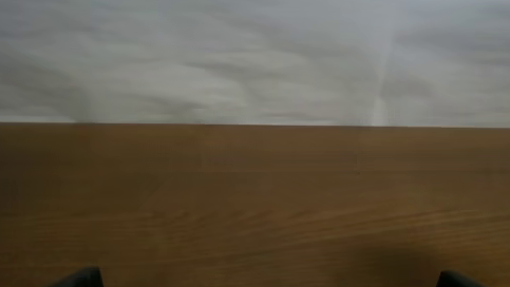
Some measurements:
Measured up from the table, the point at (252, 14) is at 19.0cm.
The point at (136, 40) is 14.4cm above the table.
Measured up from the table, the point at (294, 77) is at 8.9cm.
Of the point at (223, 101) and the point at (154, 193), the point at (223, 101) is higher.
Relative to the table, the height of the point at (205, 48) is 13.4cm.
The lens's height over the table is 25.7cm.
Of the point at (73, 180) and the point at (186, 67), the point at (186, 67) is higher.
